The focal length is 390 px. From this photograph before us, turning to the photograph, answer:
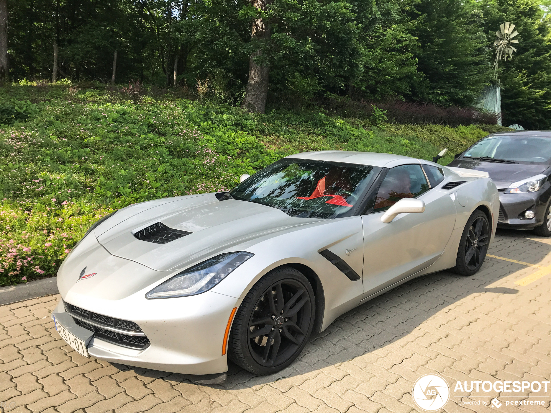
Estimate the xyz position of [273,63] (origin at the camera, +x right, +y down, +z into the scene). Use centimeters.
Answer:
(-5, -446, 1220)

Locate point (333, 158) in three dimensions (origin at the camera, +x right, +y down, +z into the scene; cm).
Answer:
(58, -48, 391)

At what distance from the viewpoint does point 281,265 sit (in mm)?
2580

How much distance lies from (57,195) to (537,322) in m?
5.84

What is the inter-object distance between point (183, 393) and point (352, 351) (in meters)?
1.27

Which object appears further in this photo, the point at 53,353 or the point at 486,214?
the point at 486,214

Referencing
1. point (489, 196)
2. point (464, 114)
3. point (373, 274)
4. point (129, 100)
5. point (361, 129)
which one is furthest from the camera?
point (464, 114)

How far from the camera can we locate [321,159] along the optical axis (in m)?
3.95

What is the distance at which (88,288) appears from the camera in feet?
7.99

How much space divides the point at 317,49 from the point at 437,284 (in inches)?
365

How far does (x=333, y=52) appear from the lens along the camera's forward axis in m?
11.9

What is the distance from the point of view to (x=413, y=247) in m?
3.57

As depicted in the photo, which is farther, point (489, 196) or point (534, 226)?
point (534, 226)

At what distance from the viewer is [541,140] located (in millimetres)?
7148

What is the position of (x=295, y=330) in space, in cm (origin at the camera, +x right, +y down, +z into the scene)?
(14, 87, 274)

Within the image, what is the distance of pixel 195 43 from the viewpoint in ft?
47.4

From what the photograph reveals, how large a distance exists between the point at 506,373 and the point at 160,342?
94.4 inches

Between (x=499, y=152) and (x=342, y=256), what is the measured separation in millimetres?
5858

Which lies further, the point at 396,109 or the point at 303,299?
the point at 396,109

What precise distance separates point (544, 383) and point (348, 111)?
1480cm

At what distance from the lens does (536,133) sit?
7.46 metres

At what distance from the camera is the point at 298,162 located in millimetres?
4023

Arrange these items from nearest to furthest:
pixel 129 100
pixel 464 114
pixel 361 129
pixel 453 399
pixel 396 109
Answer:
pixel 453 399 < pixel 129 100 < pixel 361 129 < pixel 396 109 < pixel 464 114
